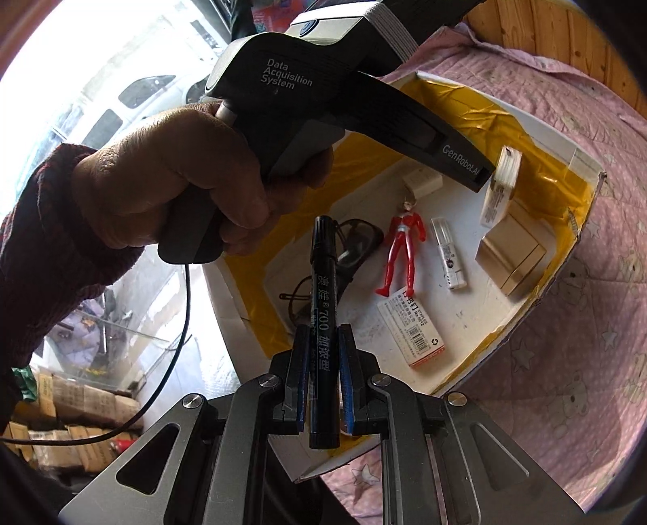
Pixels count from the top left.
The depth of point (476, 275) is 8.3 inches.
Point (355, 183) sits deeper in the scene than point (353, 87), by 8.6 inches.
Looking through the camera, point (494, 297) is about 7.7 inches away.
The depth of point (478, 198) is 9.4 inches.
For point (121, 237) versus point (406, 379), closer to the camera is point (121, 237).
